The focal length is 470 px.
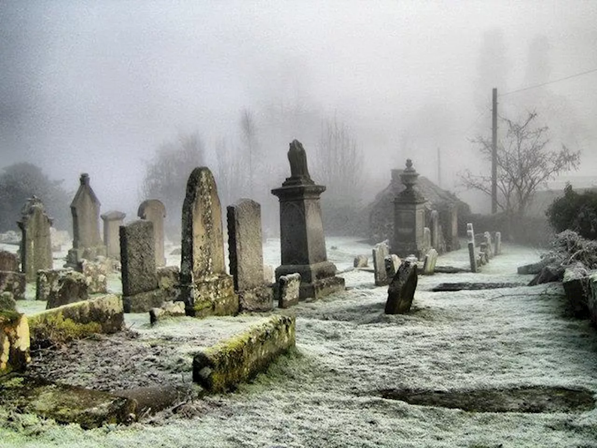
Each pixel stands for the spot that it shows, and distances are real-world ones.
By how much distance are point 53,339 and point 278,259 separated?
15905mm

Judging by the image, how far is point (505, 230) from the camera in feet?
85.2

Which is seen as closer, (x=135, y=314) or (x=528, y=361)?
(x=528, y=361)

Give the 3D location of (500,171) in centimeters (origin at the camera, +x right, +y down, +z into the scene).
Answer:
(1277, -331, 2962)

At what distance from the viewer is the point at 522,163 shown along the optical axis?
91.0 feet

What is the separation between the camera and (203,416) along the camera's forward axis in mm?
2939

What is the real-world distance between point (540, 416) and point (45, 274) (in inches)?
422

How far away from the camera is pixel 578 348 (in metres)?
4.57

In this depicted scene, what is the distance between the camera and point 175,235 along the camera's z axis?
34844 mm

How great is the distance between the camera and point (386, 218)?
89.7 feet

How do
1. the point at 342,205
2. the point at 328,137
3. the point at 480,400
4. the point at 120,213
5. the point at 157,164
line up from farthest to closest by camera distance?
the point at 328,137, the point at 157,164, the point at 342,205, the point at 120,213, the point at 480,400

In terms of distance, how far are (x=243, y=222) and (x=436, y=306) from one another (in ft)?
11.4

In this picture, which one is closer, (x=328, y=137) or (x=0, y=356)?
(x=0, y=356)

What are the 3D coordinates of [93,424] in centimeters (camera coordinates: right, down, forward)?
(-114, 112, 262)

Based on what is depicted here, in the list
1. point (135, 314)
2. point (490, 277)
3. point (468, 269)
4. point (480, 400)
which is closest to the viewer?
point (480, 400)

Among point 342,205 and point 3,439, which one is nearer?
point 3,439

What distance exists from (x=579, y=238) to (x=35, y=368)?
9621 millimetres

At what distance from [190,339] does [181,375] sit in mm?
1185

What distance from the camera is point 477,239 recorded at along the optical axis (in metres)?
23.3

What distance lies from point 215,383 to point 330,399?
84cm

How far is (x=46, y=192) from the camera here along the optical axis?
39.9m

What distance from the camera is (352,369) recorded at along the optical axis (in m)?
4.29

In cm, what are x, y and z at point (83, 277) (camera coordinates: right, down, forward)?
(-437, 109, 953)
